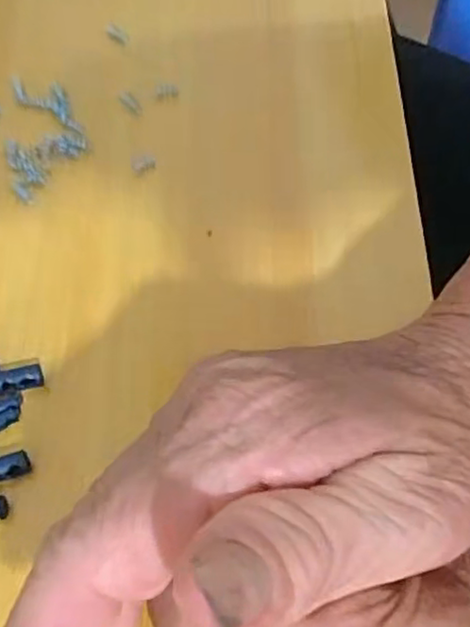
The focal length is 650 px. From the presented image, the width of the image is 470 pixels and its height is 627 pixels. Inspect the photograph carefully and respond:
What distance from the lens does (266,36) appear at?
340 millimetres

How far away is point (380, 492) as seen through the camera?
0.388 feet

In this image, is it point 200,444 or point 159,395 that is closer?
point 200,444

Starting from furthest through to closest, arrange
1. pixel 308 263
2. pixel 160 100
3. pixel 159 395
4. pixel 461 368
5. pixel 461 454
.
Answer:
pixel 160 100
pixel 308 263
pixel 159 395
pixel 461 368
pixel 461 454

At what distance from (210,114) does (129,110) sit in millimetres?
36

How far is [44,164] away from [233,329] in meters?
0.114

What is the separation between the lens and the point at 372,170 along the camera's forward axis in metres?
0.289

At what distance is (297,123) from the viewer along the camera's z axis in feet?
1.004

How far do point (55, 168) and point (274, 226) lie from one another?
0.316 feet

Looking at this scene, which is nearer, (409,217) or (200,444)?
(200,444)

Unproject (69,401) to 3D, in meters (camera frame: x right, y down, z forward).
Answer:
(-0.058, 0.032, 0.228)

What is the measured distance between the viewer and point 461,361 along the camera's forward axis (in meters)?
0.155

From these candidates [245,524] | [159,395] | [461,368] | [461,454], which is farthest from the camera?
[159,395]

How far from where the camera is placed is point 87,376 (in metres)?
0.234

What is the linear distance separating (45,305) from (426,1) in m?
1.136

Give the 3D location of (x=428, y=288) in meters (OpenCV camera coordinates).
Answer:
(0.073, -0.008, 0.248)

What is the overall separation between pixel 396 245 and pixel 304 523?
17.2cm

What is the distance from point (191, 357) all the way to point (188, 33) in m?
0.180

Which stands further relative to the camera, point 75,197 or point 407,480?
point 75,197

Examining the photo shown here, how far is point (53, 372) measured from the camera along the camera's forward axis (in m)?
0.234

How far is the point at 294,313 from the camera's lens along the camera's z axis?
0.250 m

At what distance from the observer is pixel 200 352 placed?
0.241 meters

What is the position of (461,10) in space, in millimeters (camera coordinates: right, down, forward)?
(260, -336, 815)
